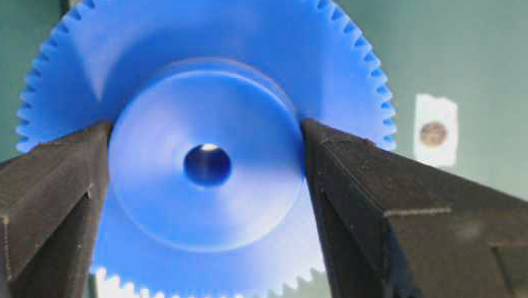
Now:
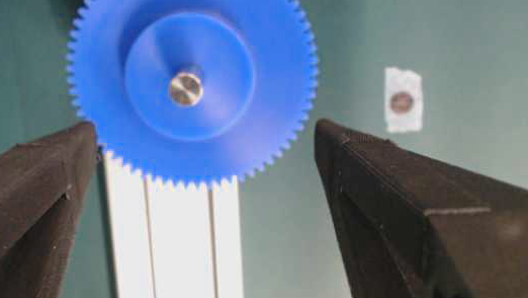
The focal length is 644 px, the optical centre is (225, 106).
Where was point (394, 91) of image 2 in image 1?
[426, 121]
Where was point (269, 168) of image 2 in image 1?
hidden
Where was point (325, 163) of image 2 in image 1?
on the gripper
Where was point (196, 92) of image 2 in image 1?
moved
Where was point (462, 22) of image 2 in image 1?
[508, 44]
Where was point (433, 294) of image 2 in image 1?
on the gripper
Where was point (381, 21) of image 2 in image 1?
[414, 41]
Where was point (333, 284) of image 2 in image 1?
out of view
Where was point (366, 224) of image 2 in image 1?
on the gripper
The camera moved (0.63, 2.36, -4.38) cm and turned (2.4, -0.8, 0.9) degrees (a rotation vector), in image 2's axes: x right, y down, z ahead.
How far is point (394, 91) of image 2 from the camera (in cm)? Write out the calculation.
Match in image 1: (426, 121)
Lens distortion: small
With the camera's turn undone = (426, 121) rotated by (-2.4, 0.8, -0.9) degrees = (437, 145)
Disparity in y = 145 - 91 = 54 px
Pixels from centre = 145 - 106 = 39 px
Depth = (focal length * move down - pixels from centre * move ahead) / disparity = (644 * 2.36 - 39 * (-4.38)) / 54 = (1519.84 - (-170.82)) / 54 = 1690.66 / 54 = 31.3 cm
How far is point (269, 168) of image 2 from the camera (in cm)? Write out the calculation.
Match in image 1: hidden, so can't triangulate
Estimated depth ~ 32.8 cm
